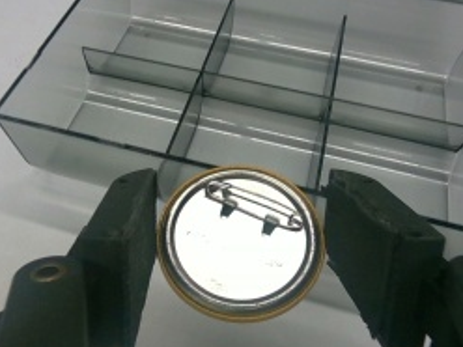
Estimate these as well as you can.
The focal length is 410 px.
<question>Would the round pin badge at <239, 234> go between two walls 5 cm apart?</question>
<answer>yes</answer>
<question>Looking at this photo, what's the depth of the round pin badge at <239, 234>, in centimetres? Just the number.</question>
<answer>9.2</answer>
